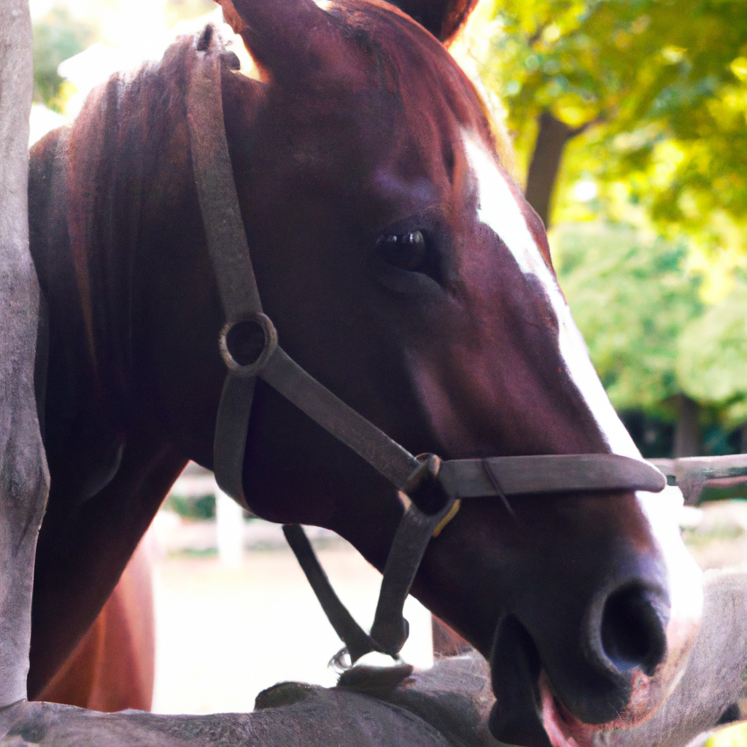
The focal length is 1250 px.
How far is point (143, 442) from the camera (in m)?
1.25
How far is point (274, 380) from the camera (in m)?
1.12
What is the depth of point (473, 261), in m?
1.09
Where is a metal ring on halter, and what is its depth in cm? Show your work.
Location: (246, 337)
Endpoints: (232, 372), (265, 314)
Span in pixels = sqrt((265 - 232)**2 + (372 - 314)**2) = 67 px
Physical span ~ 6.0 cm
Depth = focal length * physical span / span in pixels = 1250 * 6.0 / 67 = 111.9 cm
